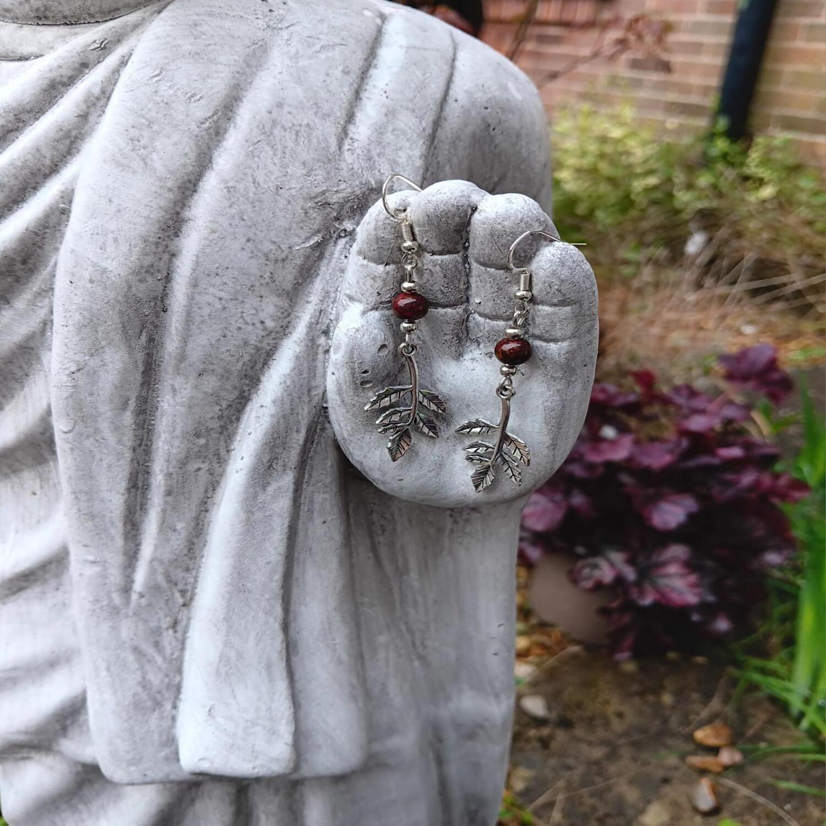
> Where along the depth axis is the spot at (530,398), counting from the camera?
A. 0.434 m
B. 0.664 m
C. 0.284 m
C
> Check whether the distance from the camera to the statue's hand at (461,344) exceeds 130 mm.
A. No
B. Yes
B
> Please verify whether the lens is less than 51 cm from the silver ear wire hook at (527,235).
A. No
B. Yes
B
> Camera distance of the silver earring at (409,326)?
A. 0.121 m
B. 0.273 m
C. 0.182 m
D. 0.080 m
B
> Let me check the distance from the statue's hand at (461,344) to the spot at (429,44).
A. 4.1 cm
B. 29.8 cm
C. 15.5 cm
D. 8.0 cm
D
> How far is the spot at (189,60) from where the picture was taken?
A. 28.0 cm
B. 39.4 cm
A
